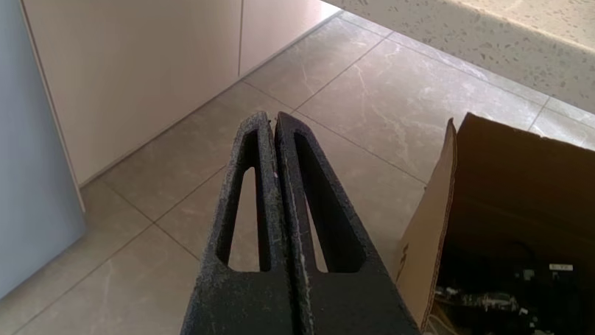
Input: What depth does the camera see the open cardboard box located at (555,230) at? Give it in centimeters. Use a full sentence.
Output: From the viewpoint of this photo, the open cardboard box located at (555,230) is 108.7 centimeters away.
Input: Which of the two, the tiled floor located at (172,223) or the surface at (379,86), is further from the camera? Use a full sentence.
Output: In this photo, of the tiled floor located at (172,223) and the surface at (379,86), the more distant one is the surface at (379,86).
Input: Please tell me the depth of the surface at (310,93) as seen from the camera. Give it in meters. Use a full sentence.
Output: Measured from the camera, the surface at (310,93) is 1.598 meters away.
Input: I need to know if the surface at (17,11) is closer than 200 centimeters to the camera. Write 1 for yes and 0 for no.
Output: 1
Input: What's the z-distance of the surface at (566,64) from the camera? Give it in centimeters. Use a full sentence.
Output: The depth of the surface at (566,64) is 33.1 centimeters.
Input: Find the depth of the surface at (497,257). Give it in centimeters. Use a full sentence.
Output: From the lens, the surface at (497,257) is about 116.8 centimeters away.
